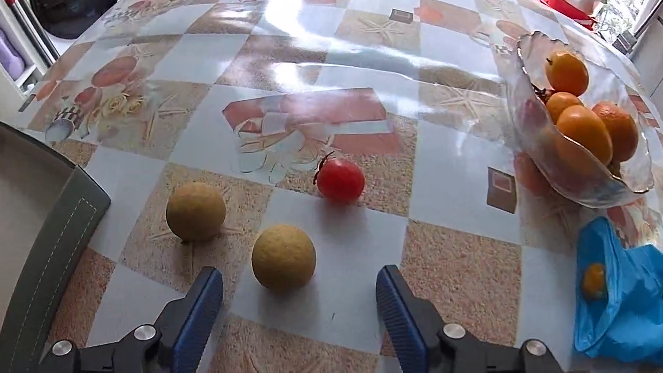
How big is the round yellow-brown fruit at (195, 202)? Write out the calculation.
True size ≈ 2.6 cm
Edges: (195, 182), (195, 241)
Apparent size = 241 − 182 = 59 px
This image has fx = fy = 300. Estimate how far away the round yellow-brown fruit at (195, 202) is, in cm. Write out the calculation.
Distance = focal length × true size ÷ apparent size = 300 × 2.6 ÷ 59 = 13.2 cm
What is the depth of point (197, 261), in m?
0.134
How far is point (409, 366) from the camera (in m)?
0.075
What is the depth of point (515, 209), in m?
0.134
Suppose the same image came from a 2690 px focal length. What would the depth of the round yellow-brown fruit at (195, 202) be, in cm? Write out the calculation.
Distance = focal length × true size ÷ apparent size = 2690 × 2.6 ÷ 59 = 118.5 cm
